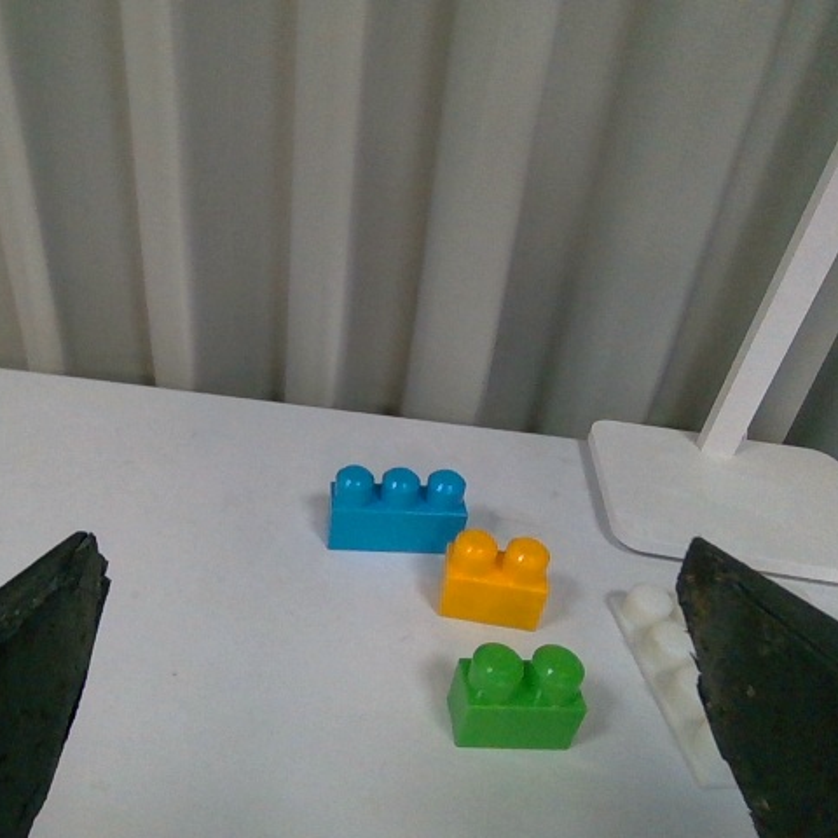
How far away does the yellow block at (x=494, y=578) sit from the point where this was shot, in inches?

The distance from the camera to the yellow block at (x=494, y=578) is 17.3 inches.

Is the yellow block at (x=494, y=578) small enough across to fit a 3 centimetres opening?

No.

